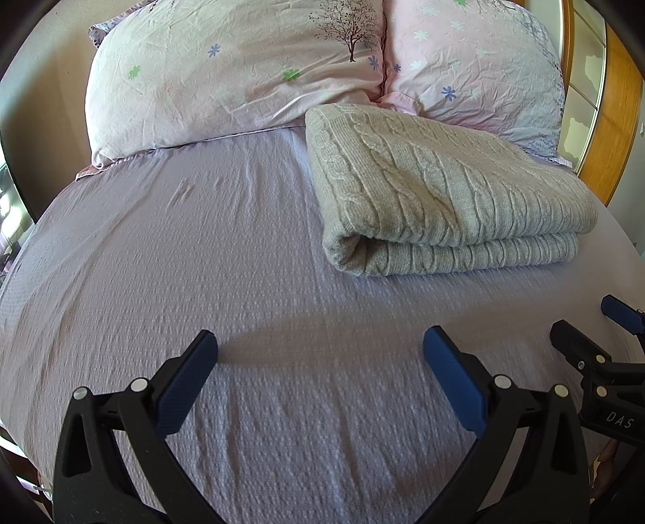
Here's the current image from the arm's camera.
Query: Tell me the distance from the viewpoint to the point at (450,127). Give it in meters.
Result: 0.184 meters
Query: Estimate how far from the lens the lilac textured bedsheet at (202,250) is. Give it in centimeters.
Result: 15.3 centimeters
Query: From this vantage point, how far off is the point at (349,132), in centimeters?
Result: 14.5 centimeters
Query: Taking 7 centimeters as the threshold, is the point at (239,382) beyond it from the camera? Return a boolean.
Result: true
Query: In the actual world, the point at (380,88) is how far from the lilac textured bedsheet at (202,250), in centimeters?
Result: 35.6 centimeters
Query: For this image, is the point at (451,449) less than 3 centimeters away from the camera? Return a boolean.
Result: false
